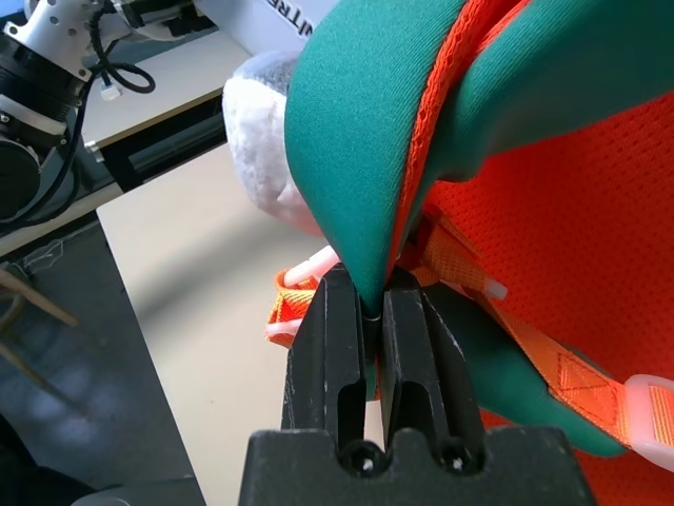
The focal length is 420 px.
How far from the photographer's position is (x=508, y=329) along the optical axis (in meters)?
0.129

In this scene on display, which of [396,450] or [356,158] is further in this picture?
[356,158]

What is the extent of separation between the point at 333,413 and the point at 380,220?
0.143 feet

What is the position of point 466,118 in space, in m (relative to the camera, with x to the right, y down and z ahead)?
(0.028, -0.028, 0.085)

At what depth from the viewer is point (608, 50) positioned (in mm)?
83

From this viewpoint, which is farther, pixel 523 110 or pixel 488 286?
pixel 488 286

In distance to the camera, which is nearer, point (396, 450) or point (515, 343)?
point (396, 450)

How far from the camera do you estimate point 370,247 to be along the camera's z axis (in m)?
0.098

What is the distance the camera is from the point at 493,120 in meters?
0.086

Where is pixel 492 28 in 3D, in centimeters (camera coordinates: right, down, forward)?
(3.2, -4.5, 8.2)

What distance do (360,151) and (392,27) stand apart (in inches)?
1.04

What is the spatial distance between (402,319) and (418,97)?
0.047 meters

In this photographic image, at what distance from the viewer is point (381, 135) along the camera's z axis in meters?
0.089

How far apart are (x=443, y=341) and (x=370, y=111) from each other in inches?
2.07

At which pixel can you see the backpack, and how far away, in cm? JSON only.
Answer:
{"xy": [358, 158], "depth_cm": 9.4}

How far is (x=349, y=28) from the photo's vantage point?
3.68 inches

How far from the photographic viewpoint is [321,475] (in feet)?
0.186

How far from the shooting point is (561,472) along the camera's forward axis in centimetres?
5.8
